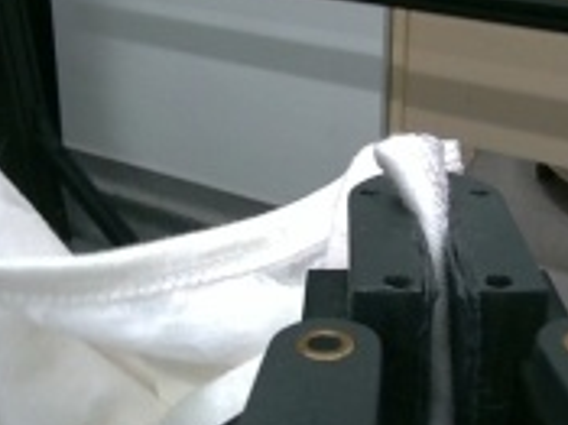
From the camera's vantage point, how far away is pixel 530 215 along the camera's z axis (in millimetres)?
1708

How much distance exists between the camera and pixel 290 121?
1.546m

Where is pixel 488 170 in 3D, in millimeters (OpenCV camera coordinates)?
(571, -117, 1911)

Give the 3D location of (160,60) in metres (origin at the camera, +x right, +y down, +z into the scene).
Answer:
(-0.281, -0.356, 1.667)

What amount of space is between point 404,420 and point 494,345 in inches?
0.53

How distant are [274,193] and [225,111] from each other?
219 millimetres

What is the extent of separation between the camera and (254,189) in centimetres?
170.0

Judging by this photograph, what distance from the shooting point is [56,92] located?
157.9 cm

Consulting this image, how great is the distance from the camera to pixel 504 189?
181.8 cm

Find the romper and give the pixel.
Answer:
(47, 332)

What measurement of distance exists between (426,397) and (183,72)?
5.314ft

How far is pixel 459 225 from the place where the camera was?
8.9 centimetres

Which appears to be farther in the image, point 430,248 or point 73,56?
point 73,56

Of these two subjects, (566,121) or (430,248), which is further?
(566,121)

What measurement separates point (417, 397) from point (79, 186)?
1543mm

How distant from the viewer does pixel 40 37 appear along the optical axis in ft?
4.838

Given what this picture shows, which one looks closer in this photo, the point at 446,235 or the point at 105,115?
the point at 446,235

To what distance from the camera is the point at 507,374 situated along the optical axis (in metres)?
0.075
